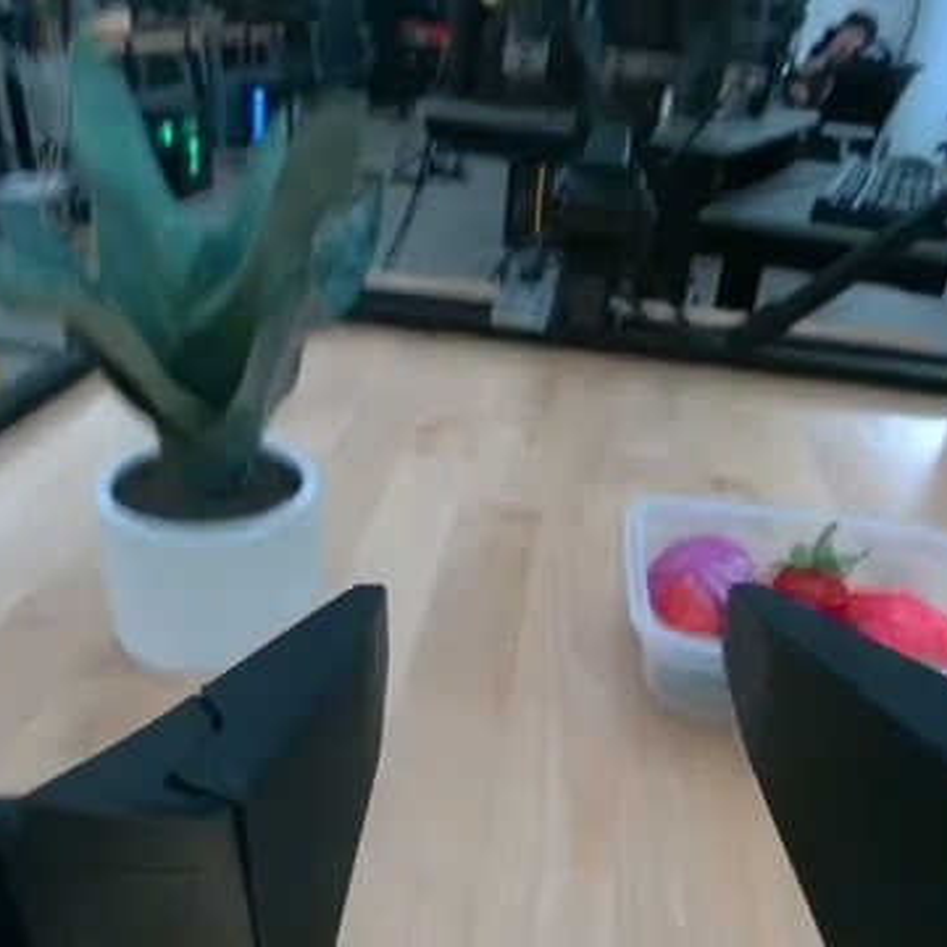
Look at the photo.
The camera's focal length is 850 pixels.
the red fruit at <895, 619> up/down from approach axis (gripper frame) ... Down by 125 mm.
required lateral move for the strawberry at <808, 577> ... Right.
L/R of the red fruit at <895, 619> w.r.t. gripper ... Right.
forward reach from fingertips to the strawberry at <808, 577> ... 255 mm.
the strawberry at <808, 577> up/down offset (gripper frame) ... Down by 118 mm.
